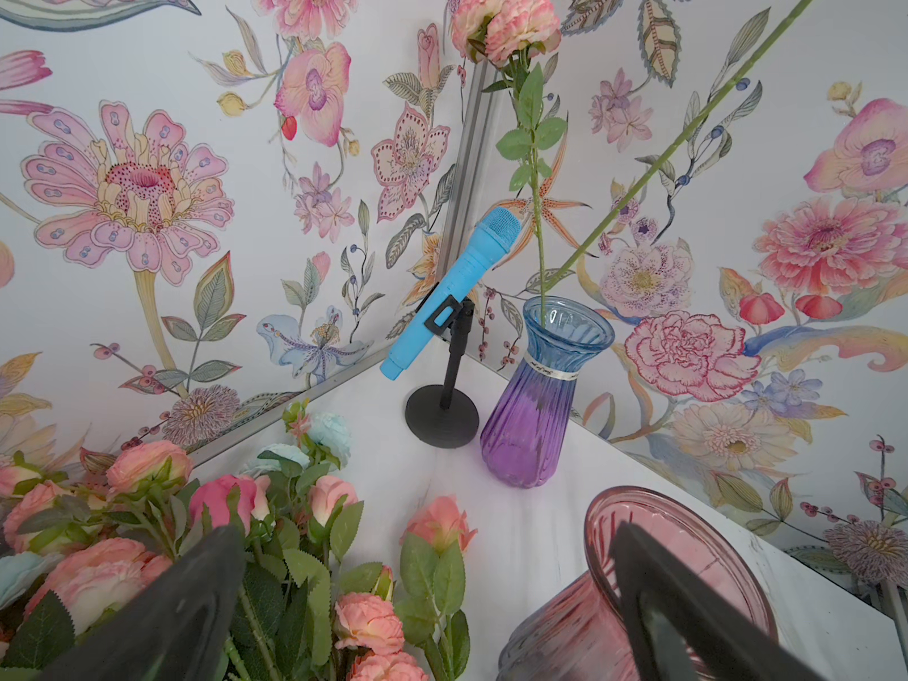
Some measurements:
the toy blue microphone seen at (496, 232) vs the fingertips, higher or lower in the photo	Higher
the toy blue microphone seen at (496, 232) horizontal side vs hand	Right
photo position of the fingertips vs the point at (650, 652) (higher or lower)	Higher
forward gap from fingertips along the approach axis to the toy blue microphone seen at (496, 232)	0.361 m
